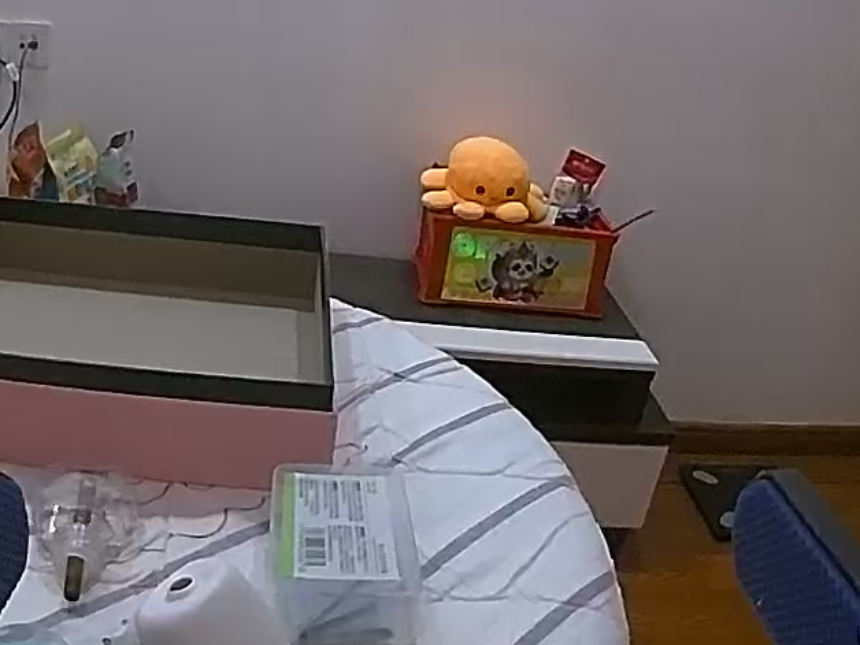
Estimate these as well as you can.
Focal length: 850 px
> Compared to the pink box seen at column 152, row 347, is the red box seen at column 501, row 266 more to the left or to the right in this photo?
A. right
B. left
A
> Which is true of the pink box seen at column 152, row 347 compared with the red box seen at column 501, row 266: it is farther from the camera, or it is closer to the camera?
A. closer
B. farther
A
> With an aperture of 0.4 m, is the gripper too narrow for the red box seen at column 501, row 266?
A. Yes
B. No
B
